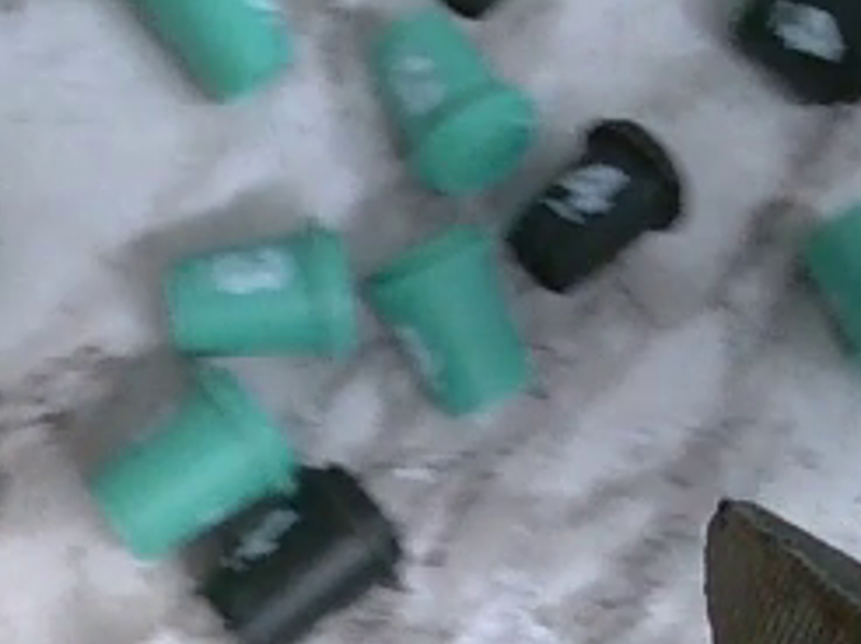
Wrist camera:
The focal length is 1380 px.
What's the grasp width for the teal cup-shaped capsule at pixel x=271, y=295?
1.0 inches
What's the overall length of the teal cup-shaped capsule at pixel x=271, y=295?
1.7 inches
